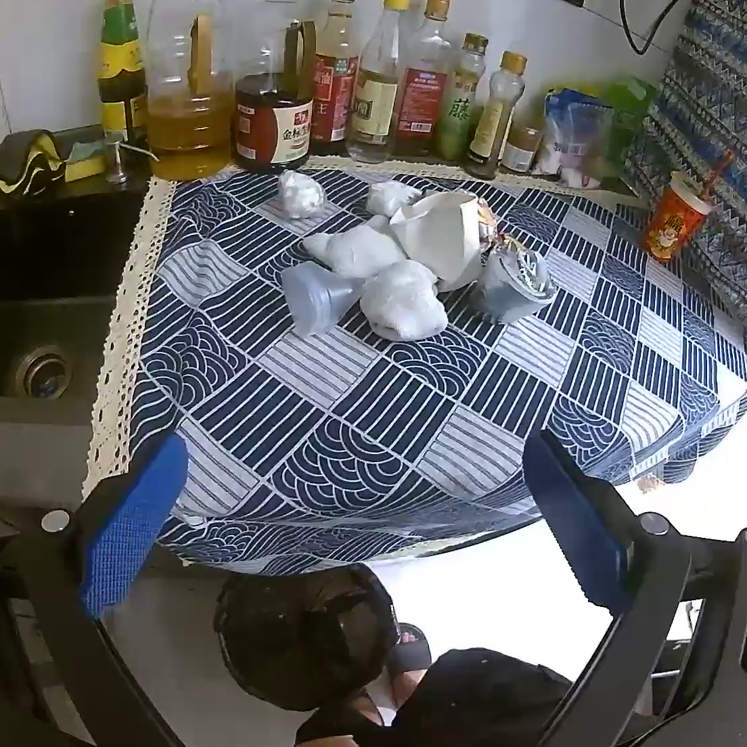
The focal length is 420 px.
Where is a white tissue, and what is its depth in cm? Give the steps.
Location: (301, 195)
Endpoints: (279, 195), (324, 195)
Size in the image = 324 - 279 = 45 px
Actual size ≈ 4.9 cm
Depth = focal length · actual size / size in the image = 420 · 4.9 / 45 = 45.7 cm
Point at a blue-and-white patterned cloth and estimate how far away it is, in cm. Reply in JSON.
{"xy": [342, 446], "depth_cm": 29.5}
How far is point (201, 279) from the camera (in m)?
0.376
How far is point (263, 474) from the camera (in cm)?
27.1
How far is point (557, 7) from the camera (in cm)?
46.6
